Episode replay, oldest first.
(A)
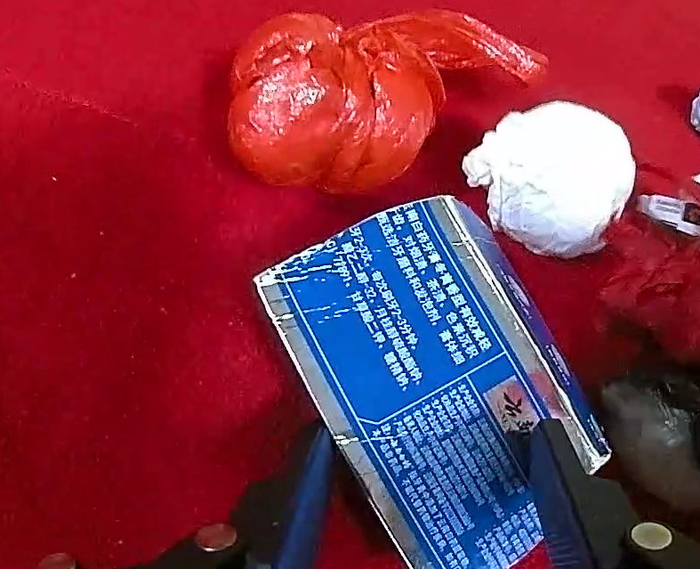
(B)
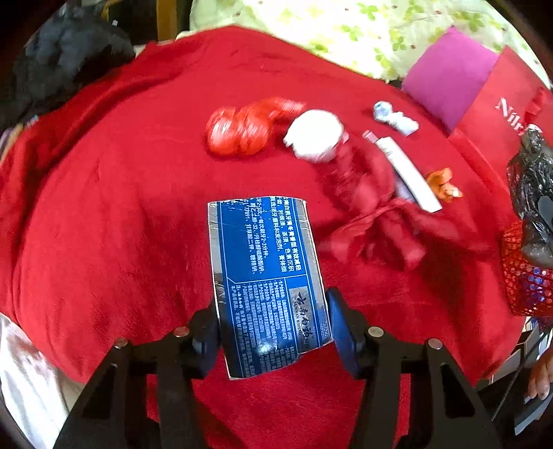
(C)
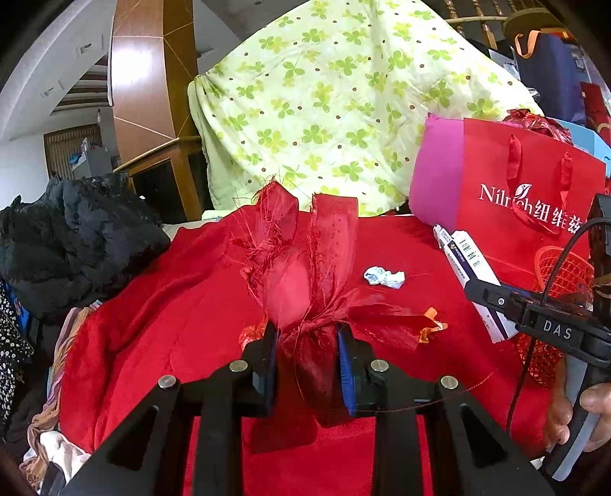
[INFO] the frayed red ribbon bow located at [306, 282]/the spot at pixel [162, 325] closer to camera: frayed red ribbon bow located at [306, 282]
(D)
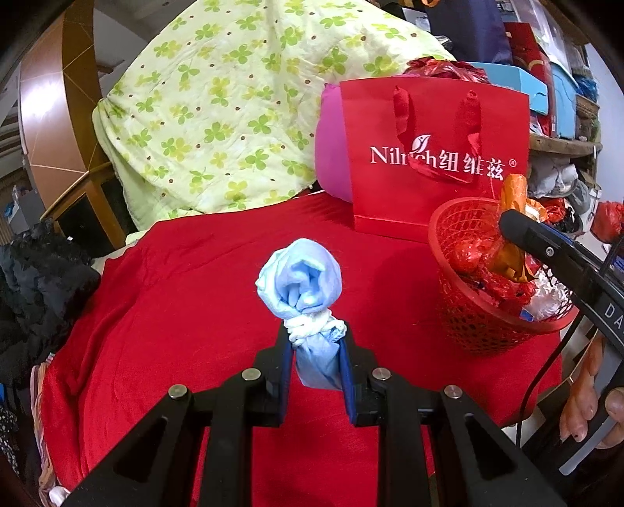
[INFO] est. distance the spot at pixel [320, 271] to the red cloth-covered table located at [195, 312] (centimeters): 45
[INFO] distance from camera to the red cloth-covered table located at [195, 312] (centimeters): 46
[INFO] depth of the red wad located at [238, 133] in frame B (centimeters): 18
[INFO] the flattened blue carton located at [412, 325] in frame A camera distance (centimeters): 13
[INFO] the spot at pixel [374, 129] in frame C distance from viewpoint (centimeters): 91
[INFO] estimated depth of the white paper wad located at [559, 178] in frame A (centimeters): 16
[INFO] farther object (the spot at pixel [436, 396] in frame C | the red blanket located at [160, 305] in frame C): red blanket located at [160, 305] in frame C
